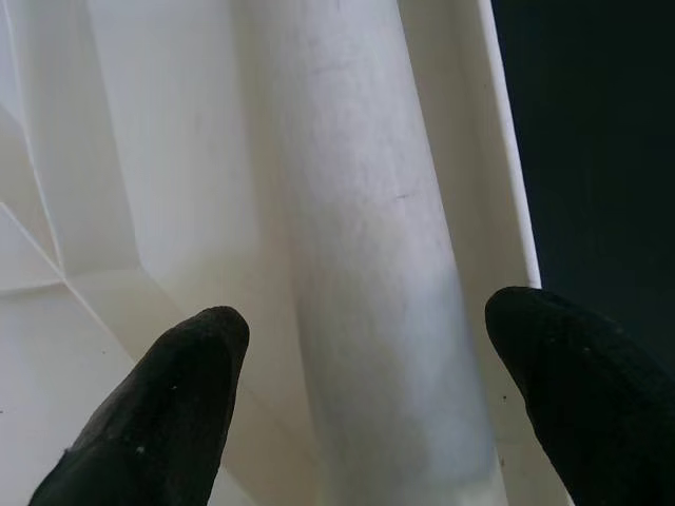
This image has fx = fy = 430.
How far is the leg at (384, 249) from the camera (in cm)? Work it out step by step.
Actual span ≈ 3.6 cm
Edges: (297, 269), (448, 236)
Span in pixels = sqrt((448 - 297)^2 + (269 - 236)^2) = 155 px
Distance = focal length * actual span / span in pixels = 430 * 3.6 / 155 = 10.0 cm
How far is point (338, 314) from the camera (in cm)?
9.4
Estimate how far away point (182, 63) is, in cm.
13.8
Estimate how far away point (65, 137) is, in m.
0.14
